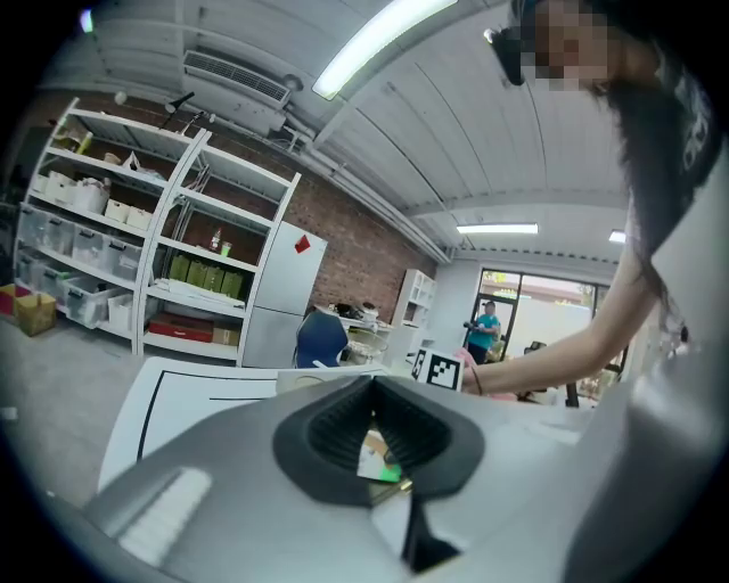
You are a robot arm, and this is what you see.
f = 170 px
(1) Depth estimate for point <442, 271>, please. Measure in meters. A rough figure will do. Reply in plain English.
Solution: In camera coordinates, point <442, 271> has a depth of 4.33 m.
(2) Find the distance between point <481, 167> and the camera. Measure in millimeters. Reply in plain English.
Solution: Looking through the camera, point <481, 167> is about 1598 mm away.
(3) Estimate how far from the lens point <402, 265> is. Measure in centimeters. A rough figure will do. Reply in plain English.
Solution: Relative to the camera, point <402, 265> sits at a depth of 359 cm.
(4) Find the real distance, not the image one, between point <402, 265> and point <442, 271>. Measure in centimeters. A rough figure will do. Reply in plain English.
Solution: Point <442, 271> lies at a distance from point <402, 265> of about 144 cm.
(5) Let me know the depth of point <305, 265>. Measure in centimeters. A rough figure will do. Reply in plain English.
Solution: In this image, the depth of point <305, 265> is roughly 171 cm.
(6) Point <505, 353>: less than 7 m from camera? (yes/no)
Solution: yes
